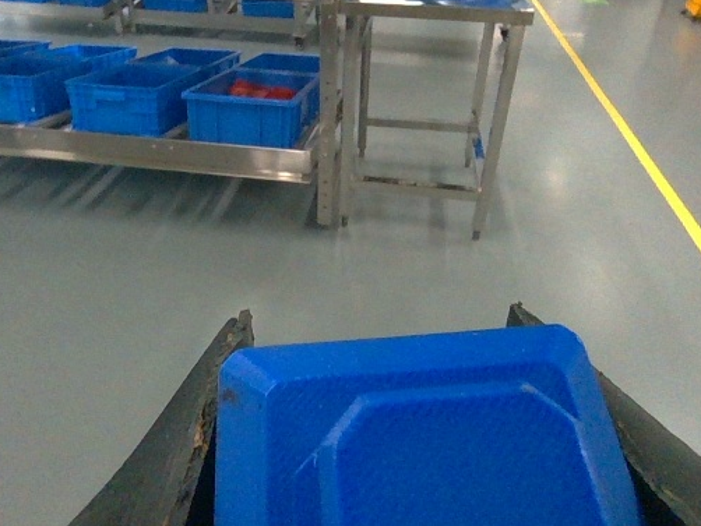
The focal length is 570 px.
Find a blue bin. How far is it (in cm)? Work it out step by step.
Position in the image: (460, 431)
Edge pixels: (217, 429), (615, 429)
Span in the image = 615 - 217 = 398 px
Real span: about 4.7 cm
Depth = focal length * real span / span in the image = 570 * 4.7 / 398 = 6.7 cm
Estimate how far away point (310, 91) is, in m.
1.866
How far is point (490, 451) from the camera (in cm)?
6.2
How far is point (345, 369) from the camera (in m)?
0.063
